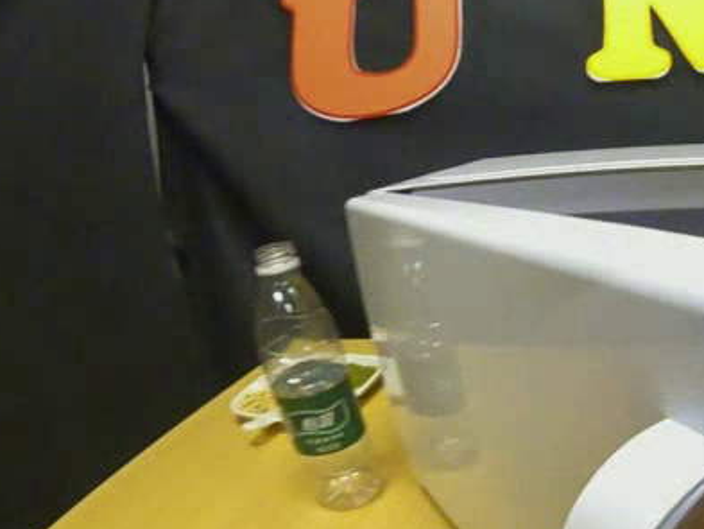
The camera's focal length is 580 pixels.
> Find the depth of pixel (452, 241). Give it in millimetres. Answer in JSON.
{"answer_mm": 202}
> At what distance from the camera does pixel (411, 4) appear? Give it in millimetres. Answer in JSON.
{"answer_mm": 750}
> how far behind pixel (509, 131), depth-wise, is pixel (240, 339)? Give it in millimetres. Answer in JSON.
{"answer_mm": 218}
